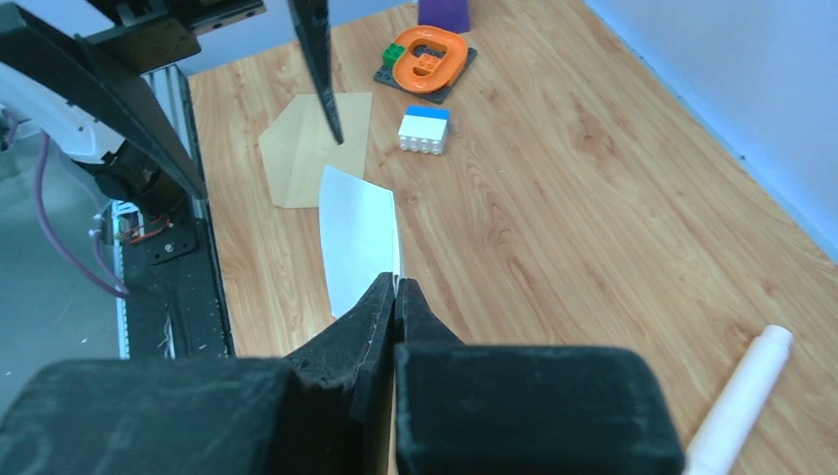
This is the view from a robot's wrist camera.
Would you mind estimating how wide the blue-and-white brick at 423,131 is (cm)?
6.7 centimetres

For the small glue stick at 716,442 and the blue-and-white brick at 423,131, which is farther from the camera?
the blue-and-white brick

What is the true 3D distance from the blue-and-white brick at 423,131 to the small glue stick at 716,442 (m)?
0.487 metres

